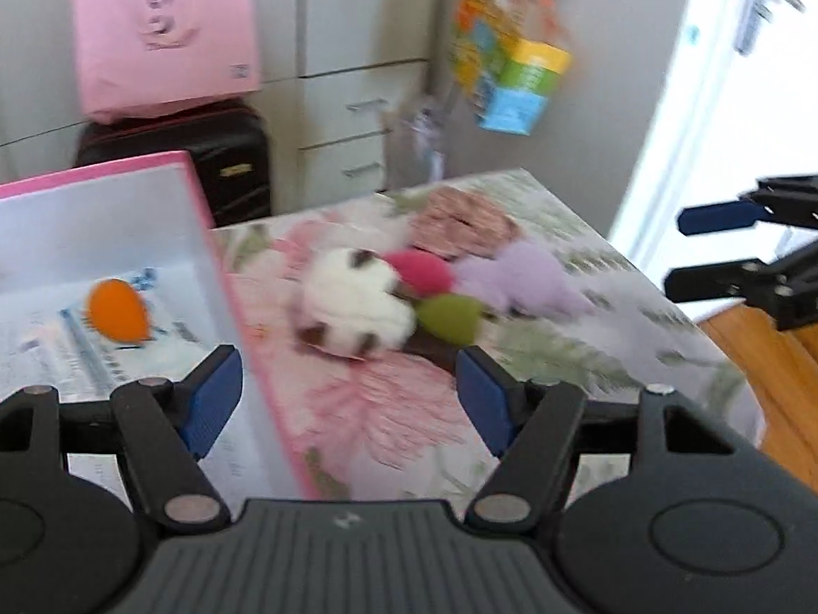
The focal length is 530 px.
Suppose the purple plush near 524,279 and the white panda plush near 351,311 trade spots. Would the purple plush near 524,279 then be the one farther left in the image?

Yes

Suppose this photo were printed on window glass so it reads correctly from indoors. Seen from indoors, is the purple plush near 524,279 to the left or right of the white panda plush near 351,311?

Right

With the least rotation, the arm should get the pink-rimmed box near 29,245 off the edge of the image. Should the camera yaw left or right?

Right

